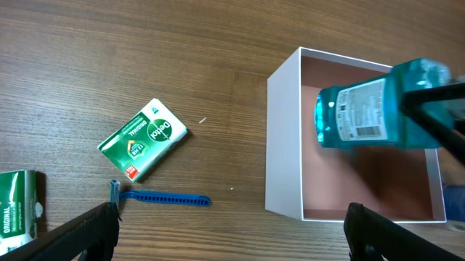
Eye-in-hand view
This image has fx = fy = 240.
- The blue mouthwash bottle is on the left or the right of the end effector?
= right
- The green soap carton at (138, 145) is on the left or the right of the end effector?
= left
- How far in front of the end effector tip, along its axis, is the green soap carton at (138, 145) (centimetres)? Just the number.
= 16.0
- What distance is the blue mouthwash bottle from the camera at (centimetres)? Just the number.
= 23.2
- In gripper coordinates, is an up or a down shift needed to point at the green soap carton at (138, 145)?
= down
